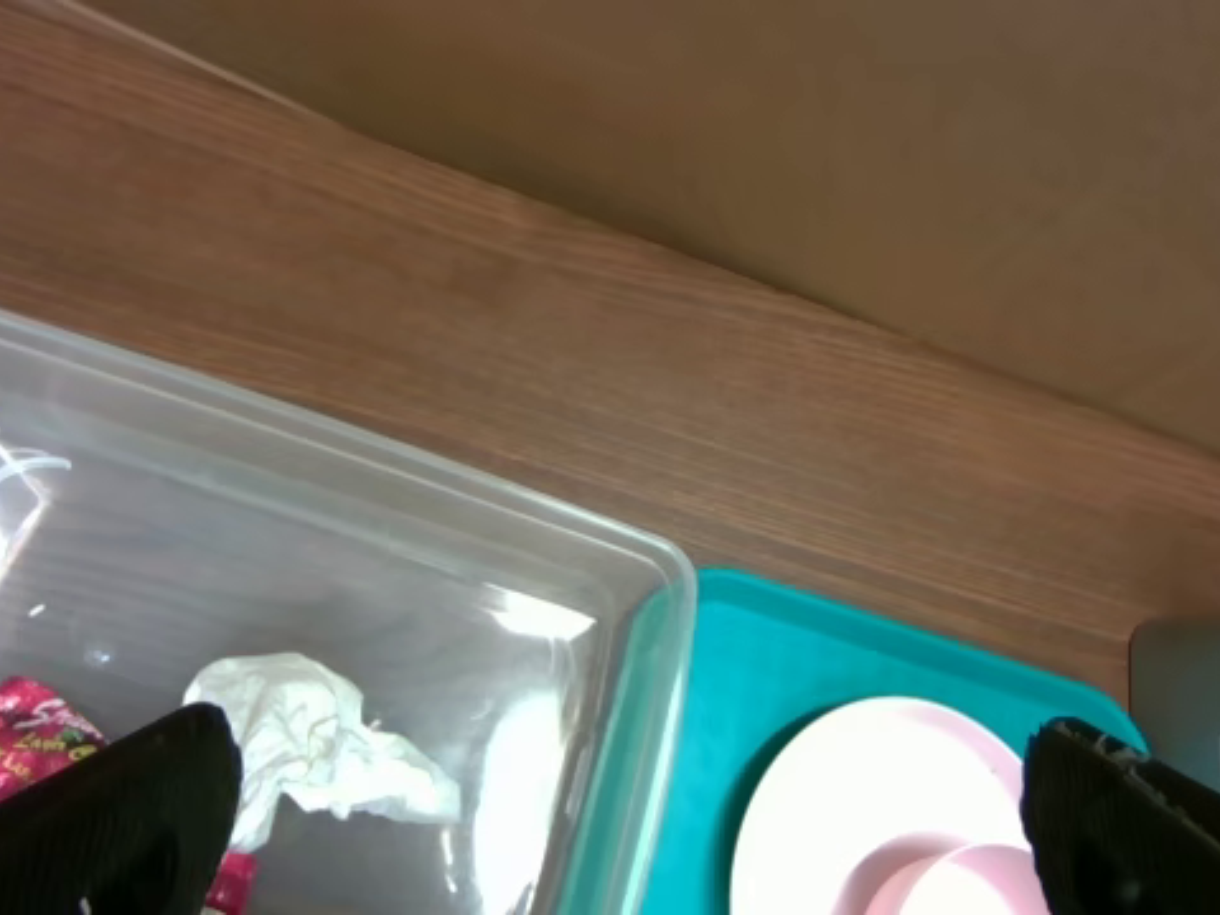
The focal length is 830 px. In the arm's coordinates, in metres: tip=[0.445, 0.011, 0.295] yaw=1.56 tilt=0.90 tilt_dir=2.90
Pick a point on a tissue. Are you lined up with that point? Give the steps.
Tissue: at (316, 740)
Going straight down, the gripper lands at: (438, 796)
Error right in the image ≈ -0.049 m
Error up in the image ≈ 0.018 m
Image right, in the arm's axes = (cos(yaw), sin(yaw)) = (cos(1.56), sin(1.56)) = (0.011, 1.000)
Image up, in the arm's axes = (-sin(yaw), cos(yaw)) = (-1.000, 0.011)
Move = error right × image right + error up × image up = -0.049 × (0.011, 1.000) + 0.018 × (-1.000, 0.011) = (-0.019, -0.049) m
New position = tip + move = (0.445, 0.011) + (-0.019, -0.049) = (0.426, -0.038) m
Length of the move = √((-0.019)² + (-0.049)²) = 0.053 m
Lined up (within 0.02 m)? 0.053 ≥ 0.02, so no
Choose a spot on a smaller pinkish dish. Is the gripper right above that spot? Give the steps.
Smaller pinkish dish: at (939, 875)
Going straight down, the gripper lands at: (438, 796)
Error right in the image ≈ 0.249 m
Error up in the image ≈ -0.032 m
Image right, in the arm's axes = (cos(yaw), sin(yaw)) = (cos(1.56), sin(1.56)) = (0.011, 1.000)
Image up, in the arm's axes = (-sin(yaw), cos(yaw)) = (-1.000, 0.011)
Move = error right × image right + error up × image up = 0.249 × (0.011, 1.000) + (-0.032) × (-1.000, 0.011) = (0.035, 0.249) m
New position = tip + move = (0.445, 0.011) + (0.035, 0.249) = (0.480, 0.260) m
Length of the move = √(0.035² + 0.249²) = 0.251 m
Lined up (within 0.02 m)? 0.251 ≥ 0.02, so no
